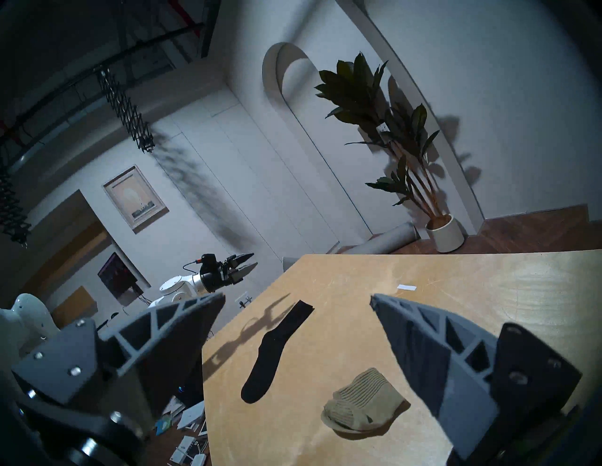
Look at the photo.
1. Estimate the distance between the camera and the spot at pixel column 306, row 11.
139 centimeters.
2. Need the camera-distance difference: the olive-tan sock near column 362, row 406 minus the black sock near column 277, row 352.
-25 centimeters.
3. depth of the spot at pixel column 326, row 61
158 centimeters.
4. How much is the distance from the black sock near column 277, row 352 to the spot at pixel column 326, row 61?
191 centimeters.
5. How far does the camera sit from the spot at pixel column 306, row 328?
56 centimeters.
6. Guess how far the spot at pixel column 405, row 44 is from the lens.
128 centimeters.
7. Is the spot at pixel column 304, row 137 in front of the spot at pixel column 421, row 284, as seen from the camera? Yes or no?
No.
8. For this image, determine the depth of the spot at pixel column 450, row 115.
137 centimeters.
